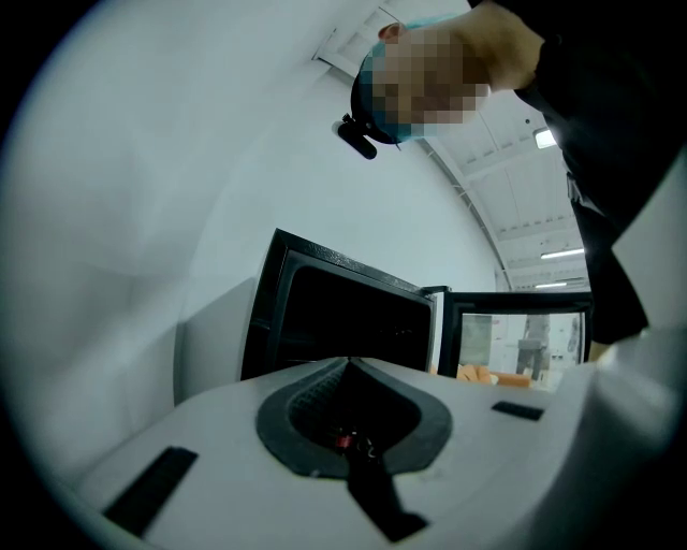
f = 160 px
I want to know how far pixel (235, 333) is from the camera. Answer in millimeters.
388 millimeters
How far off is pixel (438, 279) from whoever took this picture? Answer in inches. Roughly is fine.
44 inches
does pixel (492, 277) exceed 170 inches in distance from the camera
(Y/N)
N
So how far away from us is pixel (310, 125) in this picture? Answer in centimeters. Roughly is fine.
61 centimeters
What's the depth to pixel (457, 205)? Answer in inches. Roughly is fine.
66 inches
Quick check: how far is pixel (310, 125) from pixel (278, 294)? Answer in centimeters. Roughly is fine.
87 centimeters
